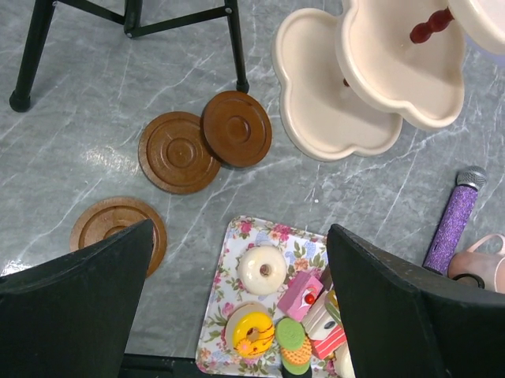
**Question:** After a horizontal flip of the picture, which one should I tell a viewer is the leftmost, the white doughnut near [262, 267] or the black tripod leg near [30, 70]?
**Answer:** The white doughnut

**Question:** If you edit the photo so the black tripod leg near [30, 70] and the white doughnut near [262, 267] trade places, would the white doughnut near [262, 267] then be on the right or left of the black tripod leg near [30, 70]?
**Answer:** Left

**Question:** If a torch held at the camera lights two identical objects, which ends up lit more weakly, the black tripod leg near [30, 70] or the white doughnut near [262, 267]?
**Answer:** The white doughnut

